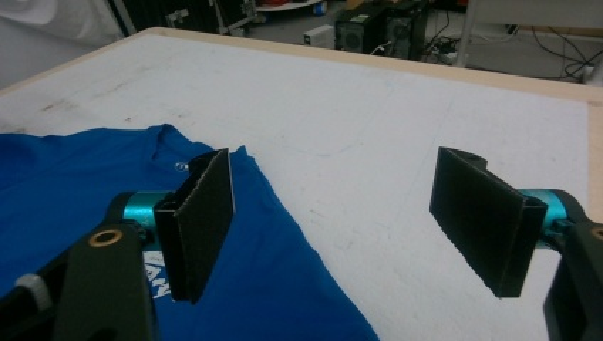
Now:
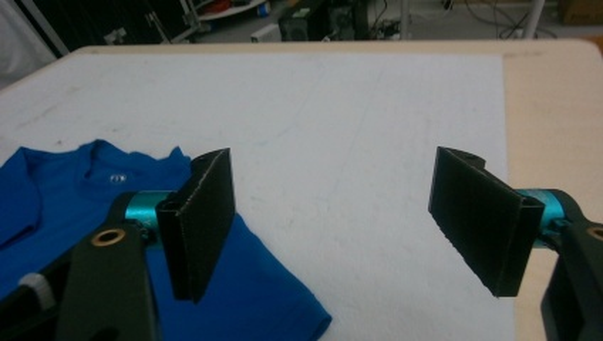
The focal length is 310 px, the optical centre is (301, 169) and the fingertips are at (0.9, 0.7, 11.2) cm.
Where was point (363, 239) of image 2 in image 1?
[424, 276]
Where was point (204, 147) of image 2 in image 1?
[266, 148]
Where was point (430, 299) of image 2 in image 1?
out of view
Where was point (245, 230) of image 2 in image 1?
[304, 244]
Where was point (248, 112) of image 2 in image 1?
[311, 120]
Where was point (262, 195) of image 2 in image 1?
[322, 209]
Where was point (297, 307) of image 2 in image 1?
[353, 335]
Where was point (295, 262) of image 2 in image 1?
[352, 287]
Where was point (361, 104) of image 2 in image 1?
[428, 131]
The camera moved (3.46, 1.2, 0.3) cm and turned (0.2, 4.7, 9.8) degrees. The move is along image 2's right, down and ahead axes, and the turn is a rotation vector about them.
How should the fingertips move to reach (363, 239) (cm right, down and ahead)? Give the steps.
In image 1: (424, 276)
Lens distortion: small
Corrected for the turn = (424, 276) rotated by (-0.2, -4.7, -9.8) degrees = (411, 254)
Shift in x = 411 - 363 = 48 px
Pixels from centre = 411 - 301 = 110 px
Depth = (focal length * move right - pixels from centre * move ahead) / shift = (310 * 3.46 - 110 * 0.3) / 48 = (1072.6 - 33) / 48 = 1039.6 / 48 = 21.7 cm
Right of the camera = (x - centre x) * depth / focal length = (363 - 301) * 21.7 / 310 = 4.3 cm
Down from the camera = (y - centre y) * depth / focal length = (239 - 169) * 21.7 / 310 = 4.9 cm
From the fingertips = (right, down, depth) - fingertips = (4.3, 4.9, 21.7) - (0.9, 0.7, 11.2) = (3.4, 4.2, 10.5) cm
Between the fingers? no
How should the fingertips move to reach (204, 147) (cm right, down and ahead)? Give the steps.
In image 1: (266, 148)
Lens distortion: small
Corrected for the turn = (266, 148) rotated by (-0.2, -4.7, -9.8) degrees = (237, 157)
Shift in x = 237 - 204 = 33 px
Pixels from centre = 237 - 301 = -64 px
Depth = (focal length * move right - pixels from centre * move ahead) / shift = (310 * 3.46 - (-64) * 0.3) / 33 = (1072.6 - (-19.2)) / 33 = 1091.8 / 33 = 33.1 cm
Right of the camera: about -10.3 cm
Down from the camera: about -2.5 cm
From the fingertips = (right, down, depth) - fingertips = (-10.3, -2.5, 33.1) - (0.9, 0.7, 11.2) = (-11.2, -3.2, 21.9) cm
Between the fingers? no
